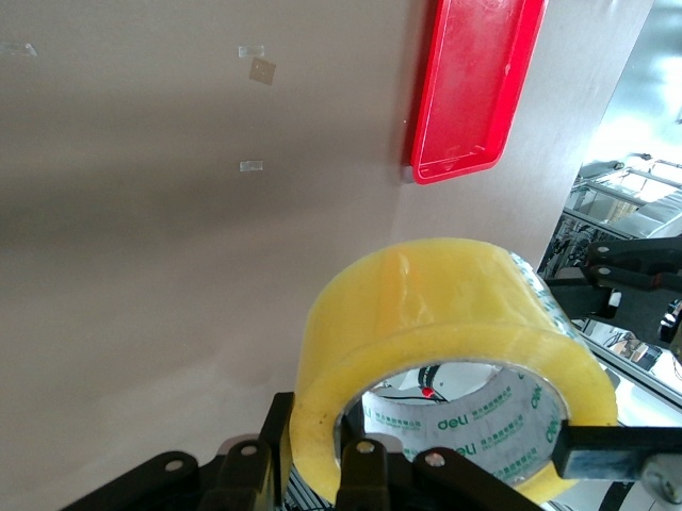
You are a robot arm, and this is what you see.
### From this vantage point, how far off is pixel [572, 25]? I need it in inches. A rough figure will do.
33in

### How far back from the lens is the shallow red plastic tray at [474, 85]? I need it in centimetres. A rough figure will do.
72cm

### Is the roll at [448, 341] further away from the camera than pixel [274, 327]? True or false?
false

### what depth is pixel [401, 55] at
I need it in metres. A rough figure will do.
0.59m

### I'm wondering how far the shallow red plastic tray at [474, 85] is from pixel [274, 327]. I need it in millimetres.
547mm

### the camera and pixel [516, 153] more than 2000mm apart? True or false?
false

